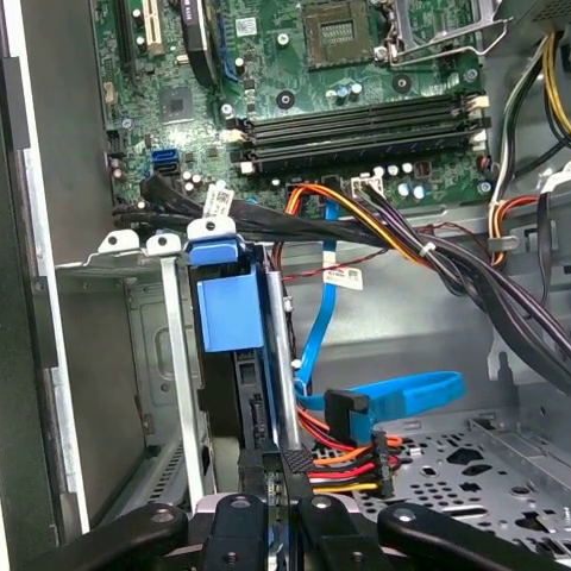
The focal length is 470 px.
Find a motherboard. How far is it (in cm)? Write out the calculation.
Location: (259, 98)
Edges: (104, 104), (487, 104)
Apparent size = 487 - 104 = 383 px
Physical size ≈ 24.3 cm
Distance from the camera = focal length * physical size / apparent size = 470 * 24.3 / 383 = 29.8 cm
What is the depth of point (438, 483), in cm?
24.7
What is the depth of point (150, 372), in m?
0.33
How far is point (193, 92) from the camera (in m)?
0.31
